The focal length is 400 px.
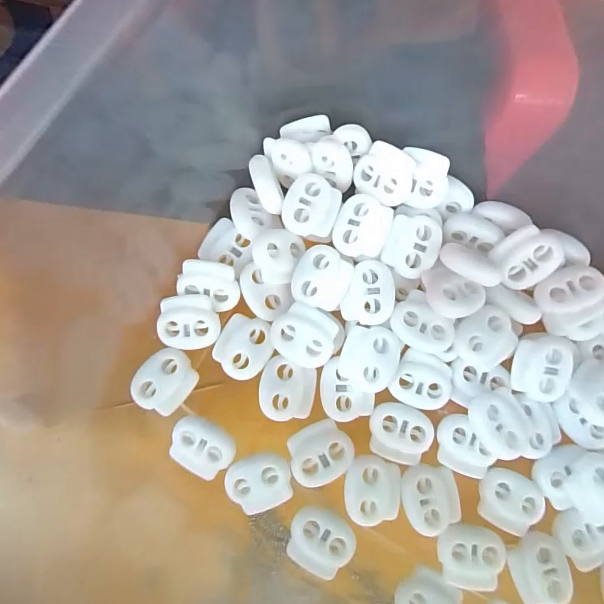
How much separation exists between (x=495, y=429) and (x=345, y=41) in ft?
0.444

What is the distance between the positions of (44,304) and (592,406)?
0.765 ft

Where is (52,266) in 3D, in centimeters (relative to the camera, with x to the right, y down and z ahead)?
(-12.3, -1.8, 19.7)

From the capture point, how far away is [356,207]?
14.0 cm

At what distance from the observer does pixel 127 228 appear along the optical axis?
215 millimetres

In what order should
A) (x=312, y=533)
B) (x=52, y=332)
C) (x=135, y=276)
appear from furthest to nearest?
(x=135, y=276) → (x=52, y=332) → (x=312, y=533)

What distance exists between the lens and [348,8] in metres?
0.123

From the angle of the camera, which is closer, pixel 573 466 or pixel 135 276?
pixel 573 466

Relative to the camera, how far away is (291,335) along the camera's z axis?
13.4cm

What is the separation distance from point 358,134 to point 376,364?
0.265 feet

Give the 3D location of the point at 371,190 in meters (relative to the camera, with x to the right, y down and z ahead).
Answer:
(0.025, -0.039, 0.141)

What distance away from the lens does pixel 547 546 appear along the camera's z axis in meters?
0.132

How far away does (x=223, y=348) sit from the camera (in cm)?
13.8

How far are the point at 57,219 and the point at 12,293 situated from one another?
4.1cm

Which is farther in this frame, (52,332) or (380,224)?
(52,332)

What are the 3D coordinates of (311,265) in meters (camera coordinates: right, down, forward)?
(0.003, -0.012, 0.138)

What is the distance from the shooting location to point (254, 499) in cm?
13.1

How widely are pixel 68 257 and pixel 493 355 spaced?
0.199 m

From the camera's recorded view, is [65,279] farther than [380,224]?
Yes

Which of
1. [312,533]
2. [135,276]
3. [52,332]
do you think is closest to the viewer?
[312,533]

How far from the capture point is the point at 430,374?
13.8 cm

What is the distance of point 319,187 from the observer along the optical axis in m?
0.140

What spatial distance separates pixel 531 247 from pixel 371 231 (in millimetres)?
54
